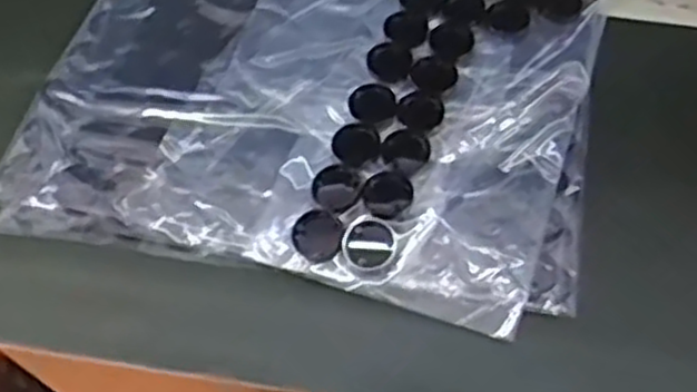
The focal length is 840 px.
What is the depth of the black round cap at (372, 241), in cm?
49.0
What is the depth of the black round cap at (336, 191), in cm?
50.4
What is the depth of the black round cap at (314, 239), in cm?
49.3
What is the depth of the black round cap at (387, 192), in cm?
50.3
